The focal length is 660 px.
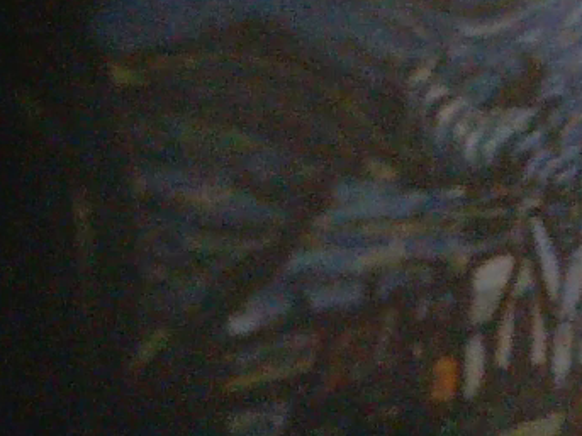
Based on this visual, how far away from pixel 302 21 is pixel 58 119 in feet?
0.06

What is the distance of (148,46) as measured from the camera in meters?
0.04

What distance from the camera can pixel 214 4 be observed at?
0.04 metres

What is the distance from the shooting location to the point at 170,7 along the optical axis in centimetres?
3.8

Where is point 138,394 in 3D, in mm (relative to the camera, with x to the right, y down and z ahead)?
(-10, 11, 42)

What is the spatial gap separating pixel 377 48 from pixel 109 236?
2.2 centimetres

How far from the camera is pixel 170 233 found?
4.1 centimetres

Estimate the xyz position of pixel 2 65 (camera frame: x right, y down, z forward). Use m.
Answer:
(-0.016, -0.008, 0.034)

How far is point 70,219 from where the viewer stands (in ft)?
0.12

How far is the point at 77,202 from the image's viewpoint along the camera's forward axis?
3.7 cm

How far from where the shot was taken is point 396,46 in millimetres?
46

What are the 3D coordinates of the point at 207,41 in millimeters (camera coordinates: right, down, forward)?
(-5, -11, 39)

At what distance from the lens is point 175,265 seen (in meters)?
0.04

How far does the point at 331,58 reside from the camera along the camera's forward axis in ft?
0.14
